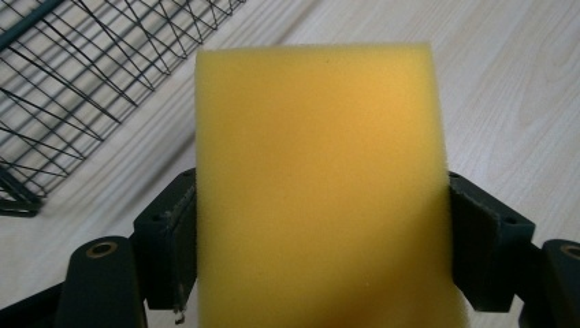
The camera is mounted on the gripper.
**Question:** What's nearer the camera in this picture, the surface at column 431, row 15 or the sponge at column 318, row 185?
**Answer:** the sponge at column 318, row 185

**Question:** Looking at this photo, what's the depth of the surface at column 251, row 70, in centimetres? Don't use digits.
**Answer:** eight centimetres

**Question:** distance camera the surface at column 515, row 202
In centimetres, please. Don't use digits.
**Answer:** seventeen centimetres

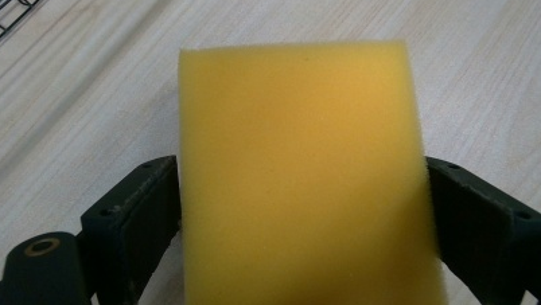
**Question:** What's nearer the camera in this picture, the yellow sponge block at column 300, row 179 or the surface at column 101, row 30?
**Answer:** the yellow sponge block at column 300, row 179

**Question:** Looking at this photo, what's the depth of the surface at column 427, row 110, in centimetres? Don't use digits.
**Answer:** twelve centimetres

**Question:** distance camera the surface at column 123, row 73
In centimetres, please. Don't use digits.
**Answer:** eleven centimetres

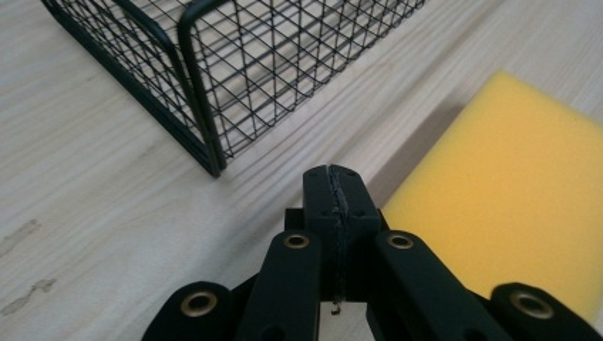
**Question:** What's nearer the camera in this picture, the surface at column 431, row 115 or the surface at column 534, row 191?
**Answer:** the surface at column 534, row 191

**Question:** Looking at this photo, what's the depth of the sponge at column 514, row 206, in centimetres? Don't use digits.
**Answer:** twelve centimetres

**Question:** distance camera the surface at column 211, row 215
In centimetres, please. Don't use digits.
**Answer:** fourteen centimetres

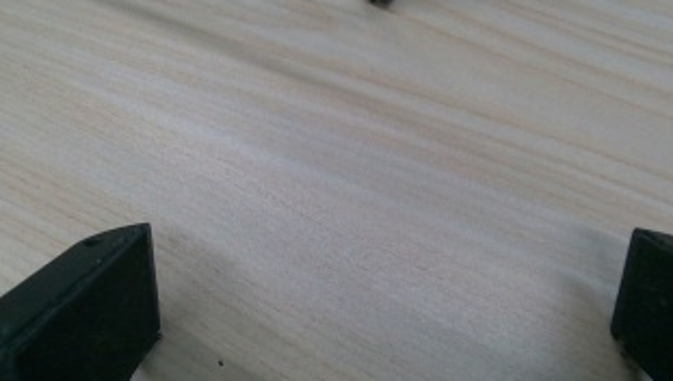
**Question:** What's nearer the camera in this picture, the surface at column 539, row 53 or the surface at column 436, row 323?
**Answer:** the surface at column 436, row 323

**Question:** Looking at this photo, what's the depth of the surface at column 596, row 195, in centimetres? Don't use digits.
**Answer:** fifteen centimetres

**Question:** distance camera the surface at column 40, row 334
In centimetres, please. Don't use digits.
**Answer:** six centimetres

